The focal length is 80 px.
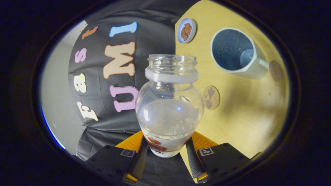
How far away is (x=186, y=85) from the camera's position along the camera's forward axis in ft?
0.223

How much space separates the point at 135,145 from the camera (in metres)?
0.083

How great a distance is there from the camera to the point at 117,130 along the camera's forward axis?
80.2 centimetres

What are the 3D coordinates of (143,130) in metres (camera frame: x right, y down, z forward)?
(-0.026, 0.043, 0.083)

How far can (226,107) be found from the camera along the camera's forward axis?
176mm

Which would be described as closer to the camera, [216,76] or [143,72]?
[216,76]

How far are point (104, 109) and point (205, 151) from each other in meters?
0.993

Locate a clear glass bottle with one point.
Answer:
(169, 106)

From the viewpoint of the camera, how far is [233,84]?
0.494ft

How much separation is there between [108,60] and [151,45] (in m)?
0.418

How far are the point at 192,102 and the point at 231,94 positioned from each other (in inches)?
6.23

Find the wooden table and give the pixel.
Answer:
(246, 116)

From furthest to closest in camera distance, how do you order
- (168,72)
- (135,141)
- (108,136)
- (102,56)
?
1. (108,136)
2. (102,56)
3. (135,141)
4. (168,72)

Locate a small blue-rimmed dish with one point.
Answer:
(186,30)

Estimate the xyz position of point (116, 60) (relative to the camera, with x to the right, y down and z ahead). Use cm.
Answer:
(-44.6, -36.3, 57.7)

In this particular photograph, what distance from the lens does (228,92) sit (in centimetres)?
16.8

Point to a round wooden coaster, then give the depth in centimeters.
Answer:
[211, 98], 24.0 centimeters

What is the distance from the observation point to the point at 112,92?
68.0cm

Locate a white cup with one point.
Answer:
(236, 52)

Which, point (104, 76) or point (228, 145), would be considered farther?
point (104, 76)

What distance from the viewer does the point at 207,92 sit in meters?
0.258

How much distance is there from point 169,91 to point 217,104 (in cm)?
20.1
